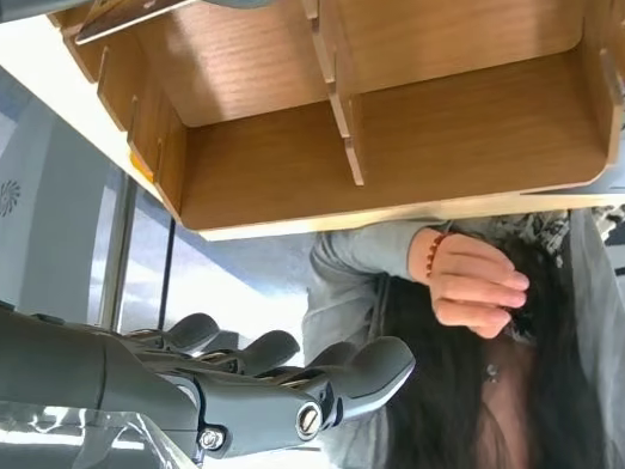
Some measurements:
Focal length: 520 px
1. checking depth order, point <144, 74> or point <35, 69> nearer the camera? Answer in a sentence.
Out of point <144, 74> and point <35, 69>, closest to the camera is point <144, 74>.
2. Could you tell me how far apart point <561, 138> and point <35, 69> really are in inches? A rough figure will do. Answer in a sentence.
From point <561, 138> to point <35, 69> it is 13 inches.
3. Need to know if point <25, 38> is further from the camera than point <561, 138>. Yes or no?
Yes.
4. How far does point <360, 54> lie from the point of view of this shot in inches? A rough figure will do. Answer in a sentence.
Seen from the camera, point <360, 54> lies at a depth of 9 inches.
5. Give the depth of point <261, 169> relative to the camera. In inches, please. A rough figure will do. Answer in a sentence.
The distance between the camera and point <261, 169> comes out to 10 inches.
